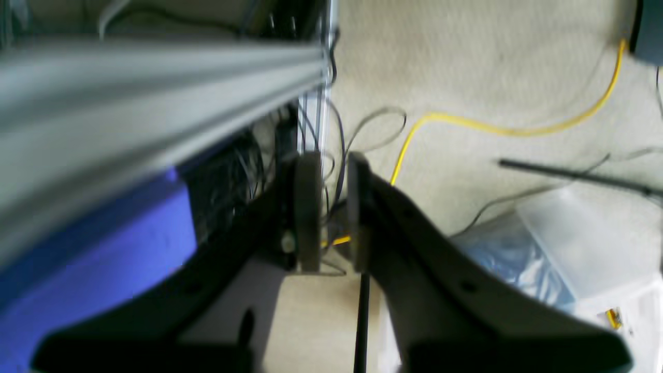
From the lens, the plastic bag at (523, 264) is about 54.6 cm away.
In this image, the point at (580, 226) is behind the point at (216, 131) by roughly 32.2 cm.
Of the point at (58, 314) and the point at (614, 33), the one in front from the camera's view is the point at (58, 314).
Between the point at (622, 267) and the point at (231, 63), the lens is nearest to the point at (231, 63).
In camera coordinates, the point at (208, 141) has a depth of 20.3 cm.
